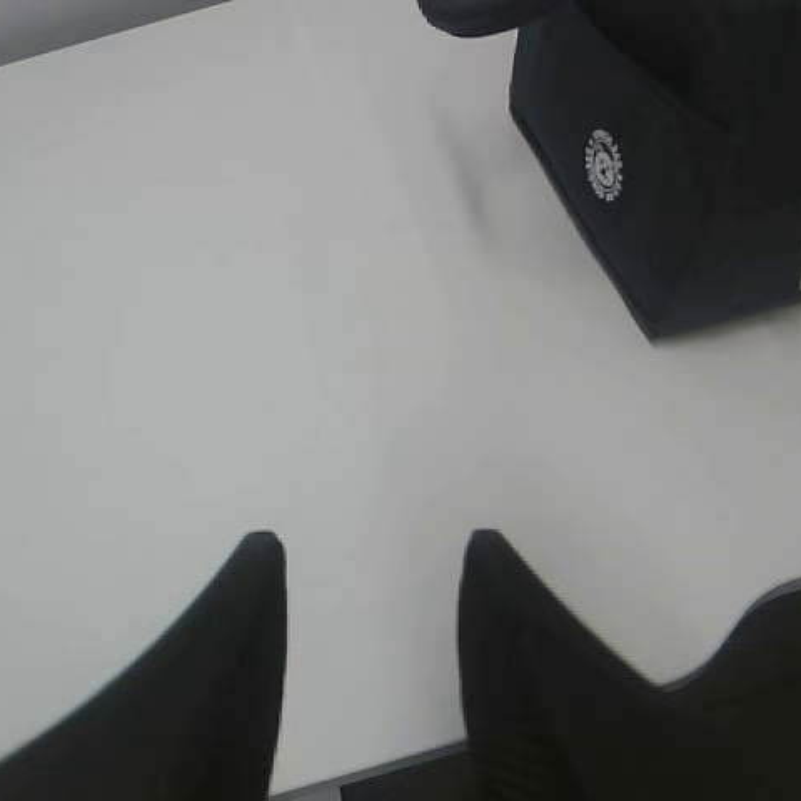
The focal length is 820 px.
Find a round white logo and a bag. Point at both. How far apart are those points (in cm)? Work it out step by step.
Round white logo: at (601, 151), depth ≈ 41.9 cm
Bag: at (710, 134), depth ≈ 34.2 cm
Gap across the image ≈ 2.6 cm
Depth gap = 41.9 - 34.2 = 7.7 cm
Straight-line distance = sqrt(gap across the image^2 + depth gap^2) = sqrt(2.6^2 + 7.7^2) = 8.1 cm
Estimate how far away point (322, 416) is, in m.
0.430
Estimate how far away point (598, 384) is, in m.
0.409
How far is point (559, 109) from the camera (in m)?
0.454
